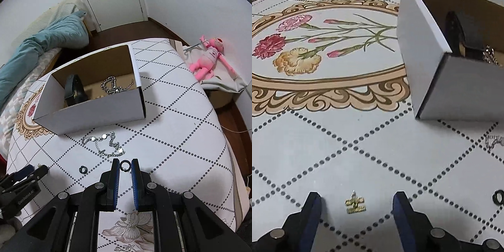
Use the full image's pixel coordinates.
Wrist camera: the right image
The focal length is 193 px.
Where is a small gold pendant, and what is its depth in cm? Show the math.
Pixel: (355, 205)
Endpoints: (352, 192), (357, 212)
Size in the image = √((357 − 352)² + (212 − 192)²) = 21 px
Real size ≈ 1.4 cm
Depth = focal length × real size ÷ size in the image = 193 × 1.4 ÷ 21 = 12.9 cm
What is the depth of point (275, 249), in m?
0.066
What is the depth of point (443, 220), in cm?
11.9
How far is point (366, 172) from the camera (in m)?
0.133
